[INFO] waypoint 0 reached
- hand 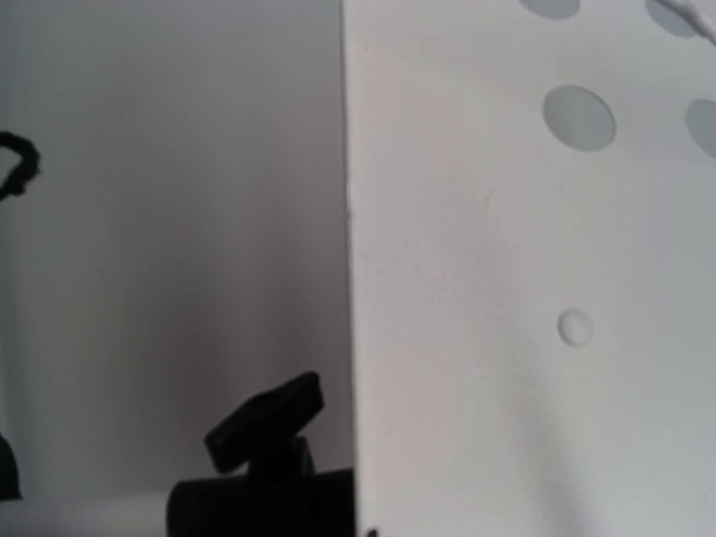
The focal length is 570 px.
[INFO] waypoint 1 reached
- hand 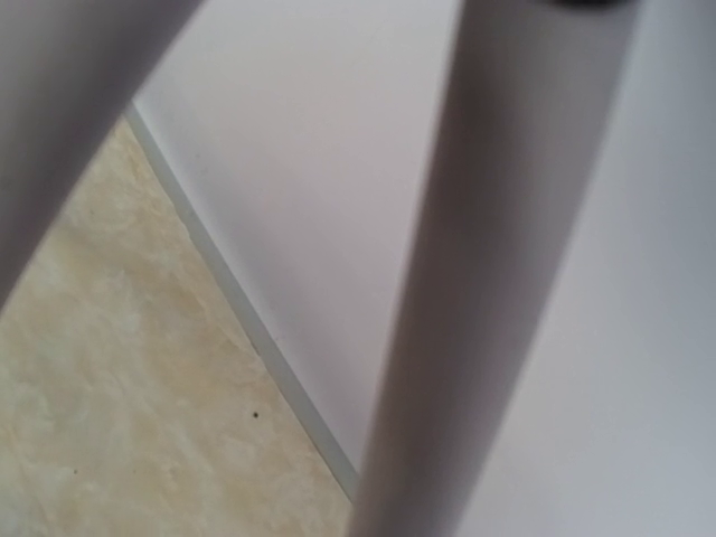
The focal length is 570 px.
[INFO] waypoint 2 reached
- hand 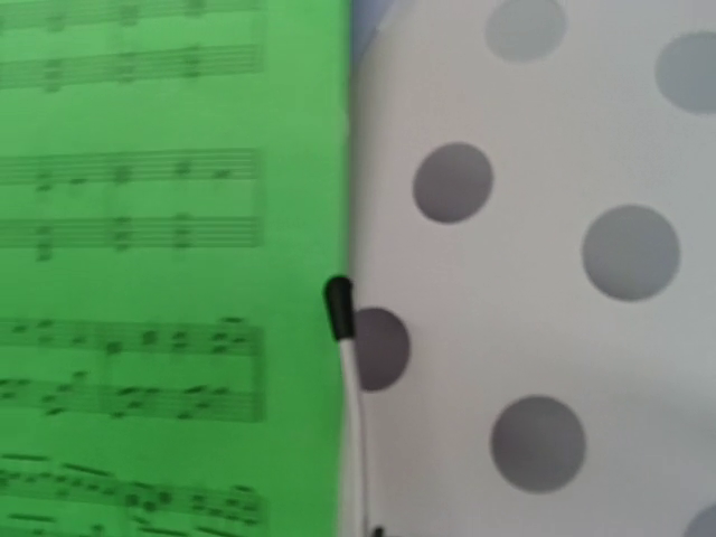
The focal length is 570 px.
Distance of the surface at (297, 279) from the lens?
134 millimeters
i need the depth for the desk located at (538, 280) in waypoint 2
128 millimeters
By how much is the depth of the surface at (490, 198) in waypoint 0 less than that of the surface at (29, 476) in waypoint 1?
92 millimeters
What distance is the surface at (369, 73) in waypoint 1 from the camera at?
335 millimeters
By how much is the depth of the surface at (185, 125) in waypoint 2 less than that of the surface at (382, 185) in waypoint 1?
204 millimeters
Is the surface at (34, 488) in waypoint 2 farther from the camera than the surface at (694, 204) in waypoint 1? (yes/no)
no
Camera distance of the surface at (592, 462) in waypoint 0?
100 millimeters
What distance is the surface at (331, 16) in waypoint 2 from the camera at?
138 millimeters
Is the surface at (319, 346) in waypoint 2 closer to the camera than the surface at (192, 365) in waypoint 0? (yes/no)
yes
